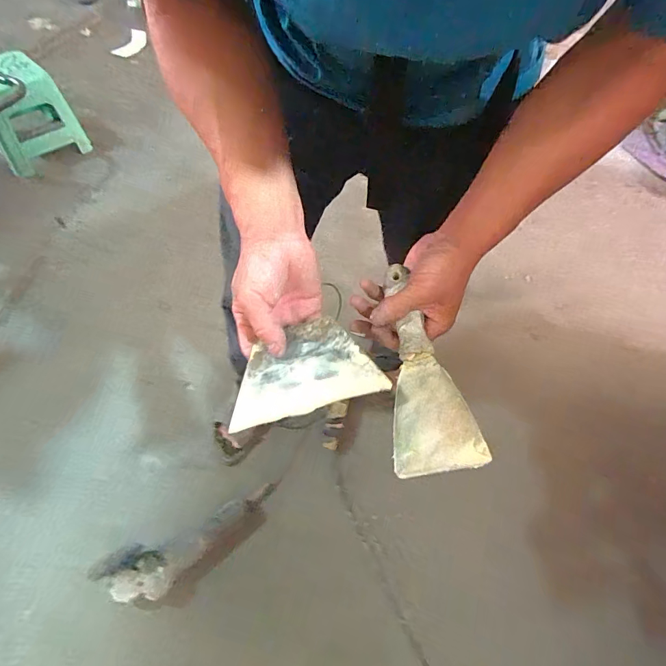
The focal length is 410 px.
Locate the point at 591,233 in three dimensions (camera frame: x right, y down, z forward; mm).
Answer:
(908, -355, 1416)

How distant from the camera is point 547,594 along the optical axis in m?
0.875

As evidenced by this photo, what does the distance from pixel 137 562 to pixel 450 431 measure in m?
0.701

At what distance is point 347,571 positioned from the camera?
867 millimetres

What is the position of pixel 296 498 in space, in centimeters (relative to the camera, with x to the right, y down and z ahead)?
(-8.1, 35.4, 91.2)

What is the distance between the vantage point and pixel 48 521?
86.7 centimetres

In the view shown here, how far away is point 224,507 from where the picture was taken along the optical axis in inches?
33.70

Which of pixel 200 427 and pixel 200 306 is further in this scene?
pixel 200 306

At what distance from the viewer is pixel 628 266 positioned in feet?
4.381

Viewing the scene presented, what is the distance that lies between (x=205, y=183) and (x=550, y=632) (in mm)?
1526

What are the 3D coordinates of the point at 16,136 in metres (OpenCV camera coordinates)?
(-0.999, -0.621, 1.215)

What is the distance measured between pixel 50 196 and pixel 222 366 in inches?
38.06

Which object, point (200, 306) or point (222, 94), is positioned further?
point (200, 306)

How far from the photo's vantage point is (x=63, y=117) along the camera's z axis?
1.294 meters

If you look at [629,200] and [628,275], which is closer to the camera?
[628,275]

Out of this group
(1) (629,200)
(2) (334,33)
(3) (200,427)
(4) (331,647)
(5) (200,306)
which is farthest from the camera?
(1) (629,200)

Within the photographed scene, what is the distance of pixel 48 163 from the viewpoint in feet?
4.247

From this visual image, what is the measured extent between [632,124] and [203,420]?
902 millimetres

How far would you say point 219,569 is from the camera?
81.3cm

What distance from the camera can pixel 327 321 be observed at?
0.381m

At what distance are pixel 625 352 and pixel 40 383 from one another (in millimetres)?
1531

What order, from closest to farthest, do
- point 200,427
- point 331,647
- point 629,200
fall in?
point 331,647, point 200,427, point 629,200

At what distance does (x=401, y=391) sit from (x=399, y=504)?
0.637 meters
